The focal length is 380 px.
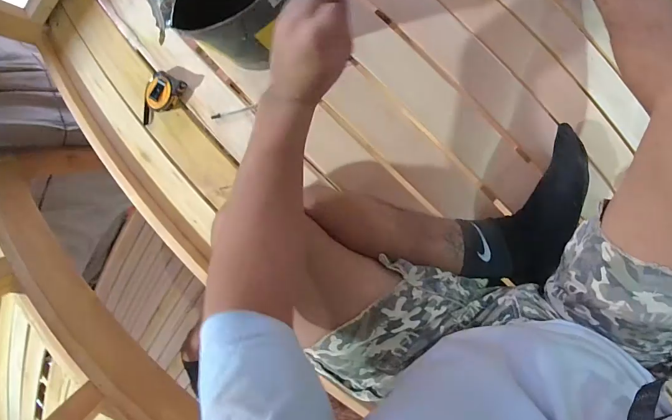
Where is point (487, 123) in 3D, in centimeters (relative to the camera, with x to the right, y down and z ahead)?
(21.7, -12.9, 51.8)

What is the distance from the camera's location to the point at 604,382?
0.813 feet

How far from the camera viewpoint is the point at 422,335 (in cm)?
42.5

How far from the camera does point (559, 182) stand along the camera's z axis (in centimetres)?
46.4

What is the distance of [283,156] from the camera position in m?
0.359

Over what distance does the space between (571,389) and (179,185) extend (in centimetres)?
59.9

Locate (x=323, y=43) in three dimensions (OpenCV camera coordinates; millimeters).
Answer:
(-18, -150, 327)

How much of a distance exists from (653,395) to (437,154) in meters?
0.424

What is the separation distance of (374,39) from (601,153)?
0.401 m

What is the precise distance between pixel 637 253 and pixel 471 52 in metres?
0.375

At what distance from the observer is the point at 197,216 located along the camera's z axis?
0.598 m

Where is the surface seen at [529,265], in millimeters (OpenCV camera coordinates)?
(255, 76, 460)

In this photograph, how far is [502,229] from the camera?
19.17 inches

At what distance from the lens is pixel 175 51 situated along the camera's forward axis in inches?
22.72

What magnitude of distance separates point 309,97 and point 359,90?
8.02 inches

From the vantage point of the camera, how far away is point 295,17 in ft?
1.056

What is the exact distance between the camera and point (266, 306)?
13.39 inches
